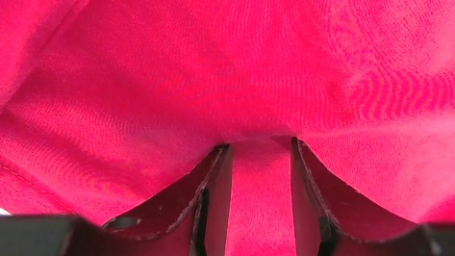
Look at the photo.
How far away from the fingertips is the red cloth near <147, 18>? Answer in centimeters. Number only. 6.5
